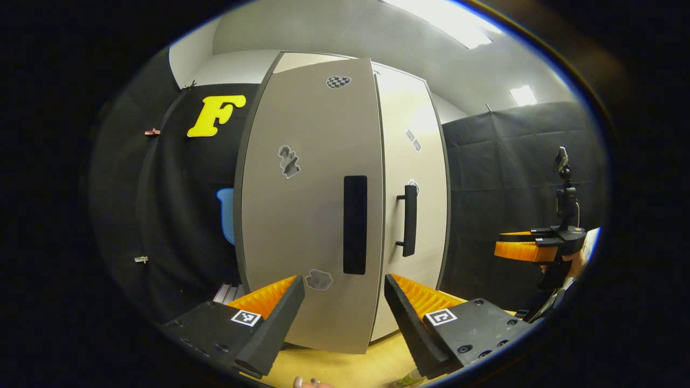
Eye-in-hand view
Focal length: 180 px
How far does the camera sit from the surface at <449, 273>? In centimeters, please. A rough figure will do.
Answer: Approximately 98 centimeters.
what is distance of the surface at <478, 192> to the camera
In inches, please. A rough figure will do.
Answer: Around 36 inches.
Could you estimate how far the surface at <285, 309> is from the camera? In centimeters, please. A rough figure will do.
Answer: Looks like 9 centimeters.
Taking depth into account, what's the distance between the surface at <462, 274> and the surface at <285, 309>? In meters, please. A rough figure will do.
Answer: approx 1.30 meters
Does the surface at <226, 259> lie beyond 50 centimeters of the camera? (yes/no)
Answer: Yes
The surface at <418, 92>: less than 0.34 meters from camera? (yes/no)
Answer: No
